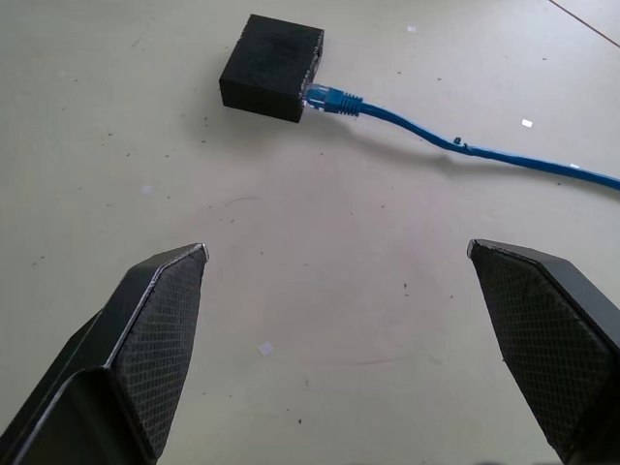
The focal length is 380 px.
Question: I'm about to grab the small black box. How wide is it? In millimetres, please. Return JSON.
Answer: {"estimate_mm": 46}

